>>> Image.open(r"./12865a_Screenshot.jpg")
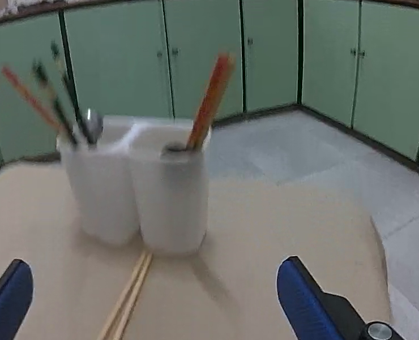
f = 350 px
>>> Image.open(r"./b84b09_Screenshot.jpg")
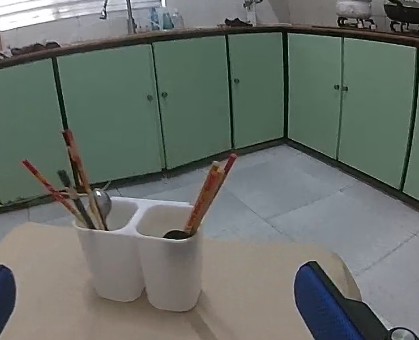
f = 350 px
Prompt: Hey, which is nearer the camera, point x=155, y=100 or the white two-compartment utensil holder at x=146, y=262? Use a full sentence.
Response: Weighing point x=155, y=100 against the white two-compartment utensil holder at x=146, y=262 for camera distance, the nearer is the white two-compartment utensil holder at x=146, y=262.

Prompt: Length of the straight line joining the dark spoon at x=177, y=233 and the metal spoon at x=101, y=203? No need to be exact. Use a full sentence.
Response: Going straight from the dark spoon at x=177, y=233 to the metal spoon at x=101, y=203 covers 13 cm.

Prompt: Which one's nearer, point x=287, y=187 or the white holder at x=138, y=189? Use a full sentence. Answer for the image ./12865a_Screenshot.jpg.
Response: Of point x=287, y=187 and the white holder at x=138, y=189, the shallower in depth is the white holder at x=138, y=189.

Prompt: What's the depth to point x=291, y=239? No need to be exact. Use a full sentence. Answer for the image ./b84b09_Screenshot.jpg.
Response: Point x=291, y=239 lies at roughly 138 cm from the camera.

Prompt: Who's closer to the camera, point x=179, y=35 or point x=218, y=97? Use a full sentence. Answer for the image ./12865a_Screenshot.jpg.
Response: Comparing point x=179, y=35 with point x=218, y=97, the nearer to the camera is point x=218, y=97.

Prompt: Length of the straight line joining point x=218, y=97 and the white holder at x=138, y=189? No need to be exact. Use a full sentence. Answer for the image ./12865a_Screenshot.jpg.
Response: Point x=218, y=97 and the white holder at x=138, y=189 sit about 12 cm from each other.

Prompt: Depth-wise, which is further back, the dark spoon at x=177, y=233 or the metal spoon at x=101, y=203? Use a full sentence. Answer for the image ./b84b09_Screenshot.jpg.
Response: Comparing the metal spoon at x=101, y=203 and the dark spoon at x=177, y=233, the more distant object is the metal spoon.

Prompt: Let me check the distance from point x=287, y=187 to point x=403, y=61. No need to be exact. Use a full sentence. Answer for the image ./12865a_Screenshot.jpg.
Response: The direct distance between point x=287, y=187 and point x=403, y=61 works out to 132 cm.

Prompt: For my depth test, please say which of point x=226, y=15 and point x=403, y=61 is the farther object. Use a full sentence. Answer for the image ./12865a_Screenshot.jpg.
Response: Comparing point x=403, y=61 and point x=226, y=15, the more distant object is point x=226, y=15.

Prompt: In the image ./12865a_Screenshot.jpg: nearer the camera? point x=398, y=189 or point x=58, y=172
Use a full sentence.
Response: Weighing point x=398, y=189 against point x=58, y=172 for camera distance, the nearer is point x=58, y=172.

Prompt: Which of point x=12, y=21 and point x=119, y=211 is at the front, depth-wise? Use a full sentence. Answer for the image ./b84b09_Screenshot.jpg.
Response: Between point x=12, y=21 and point x=119, y=211, the one that comes first in depth is point x=119, y=211.

